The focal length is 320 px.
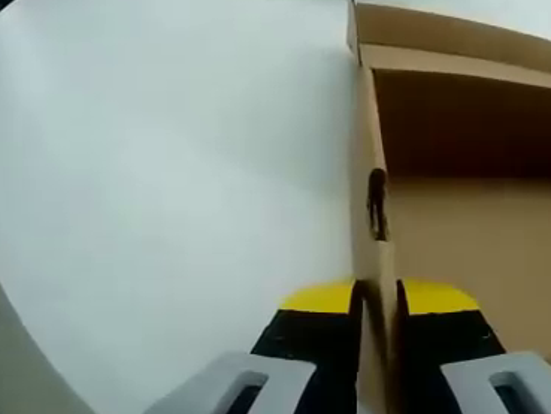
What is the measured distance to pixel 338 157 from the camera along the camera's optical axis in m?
0.221

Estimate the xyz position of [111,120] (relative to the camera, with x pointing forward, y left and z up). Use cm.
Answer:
(26.9, 16.3, 7.0)

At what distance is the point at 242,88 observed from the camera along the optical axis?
269 mm

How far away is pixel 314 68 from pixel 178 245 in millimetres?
198

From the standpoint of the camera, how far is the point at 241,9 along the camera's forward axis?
1.150 ft

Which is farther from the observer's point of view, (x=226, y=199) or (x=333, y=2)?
(x=333, y=2)

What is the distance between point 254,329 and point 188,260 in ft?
0.192

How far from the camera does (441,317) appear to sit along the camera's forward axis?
7.7 centimetres

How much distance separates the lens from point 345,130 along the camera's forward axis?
23.3 centimetres

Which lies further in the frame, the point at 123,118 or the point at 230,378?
the point at 123,118

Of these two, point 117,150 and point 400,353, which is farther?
point 117,150

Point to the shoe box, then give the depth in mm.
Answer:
[521, 202], 177 mm

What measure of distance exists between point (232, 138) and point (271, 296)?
0.405ft

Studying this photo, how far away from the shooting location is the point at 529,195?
0.178m

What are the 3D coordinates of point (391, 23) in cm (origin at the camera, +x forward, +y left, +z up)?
(24.3, -10.1, 17.0)

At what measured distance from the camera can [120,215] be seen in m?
0.216

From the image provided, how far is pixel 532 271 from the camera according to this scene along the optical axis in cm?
15.1

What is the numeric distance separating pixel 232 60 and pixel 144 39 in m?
0.148
